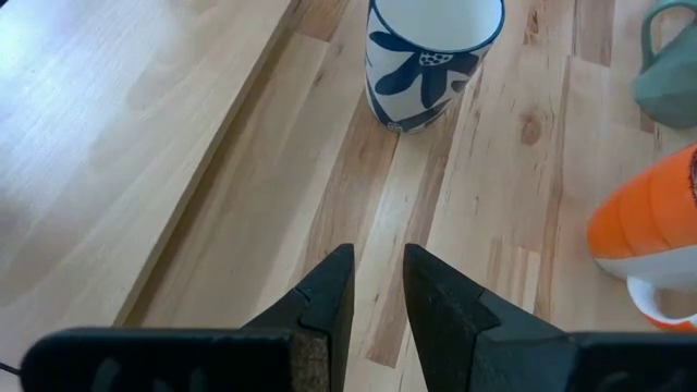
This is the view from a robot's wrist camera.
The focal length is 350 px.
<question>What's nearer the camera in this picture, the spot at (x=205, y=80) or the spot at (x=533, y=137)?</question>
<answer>The spot at (x=205, y=80)</answer>
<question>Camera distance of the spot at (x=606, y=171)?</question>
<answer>30.2 cm</answer>
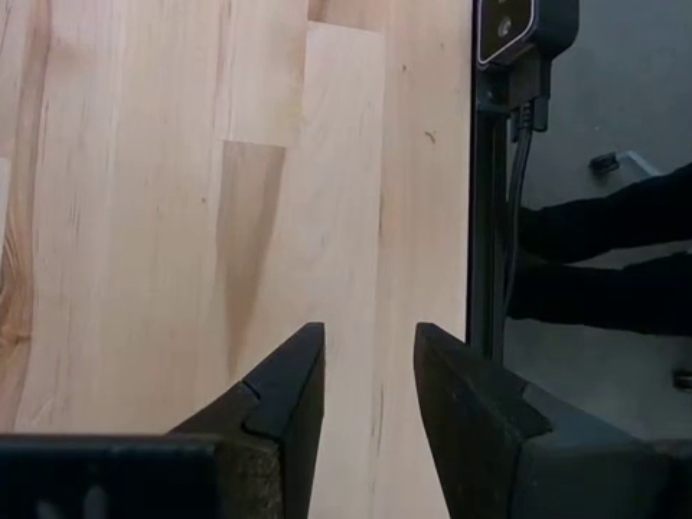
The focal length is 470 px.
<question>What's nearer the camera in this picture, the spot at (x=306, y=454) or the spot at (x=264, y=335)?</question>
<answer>The spot at (x=306, y=454)</answer>
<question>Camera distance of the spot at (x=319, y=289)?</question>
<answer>23.7 cm</answer>
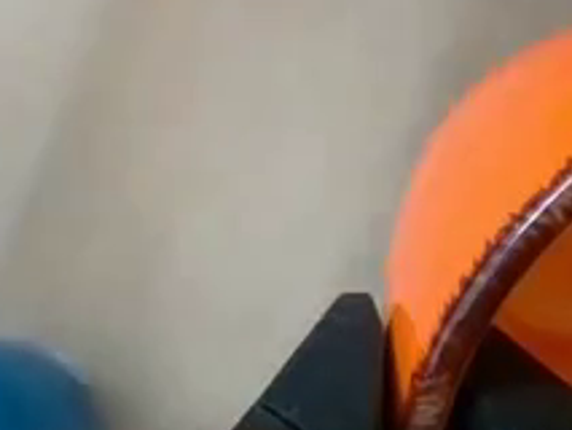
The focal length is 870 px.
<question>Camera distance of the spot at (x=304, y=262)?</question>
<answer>21.9 cm</answer>
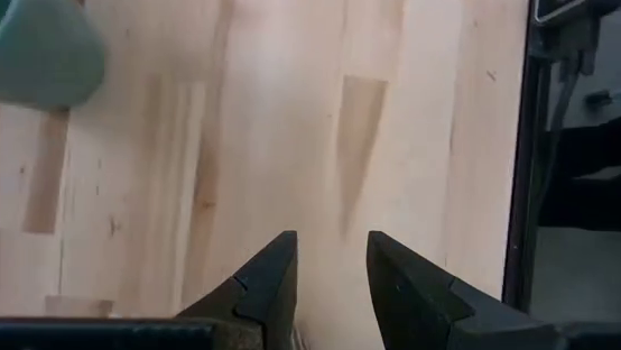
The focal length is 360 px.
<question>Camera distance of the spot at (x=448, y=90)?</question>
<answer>26.7 cm</answer>
